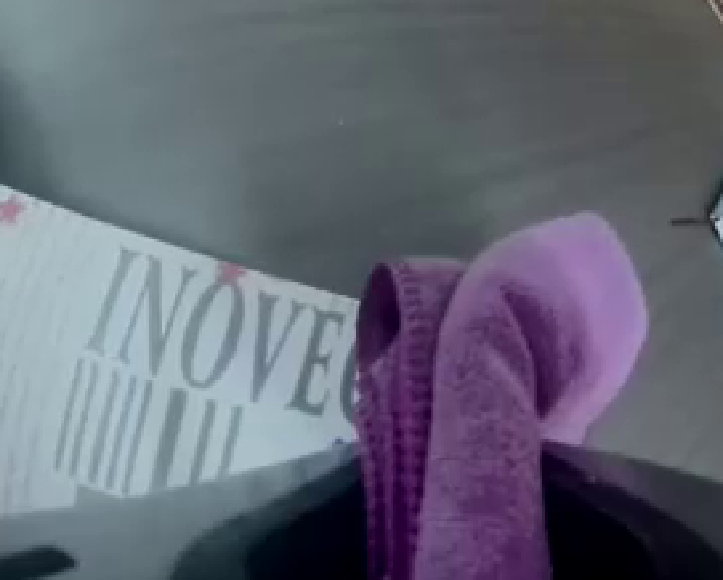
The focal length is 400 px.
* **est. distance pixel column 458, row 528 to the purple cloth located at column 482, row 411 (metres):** 0.021
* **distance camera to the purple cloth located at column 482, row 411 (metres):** 0.072
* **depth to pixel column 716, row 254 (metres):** 0.209
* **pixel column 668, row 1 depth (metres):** 0.265
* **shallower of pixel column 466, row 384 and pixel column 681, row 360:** pixel column 466, row 384
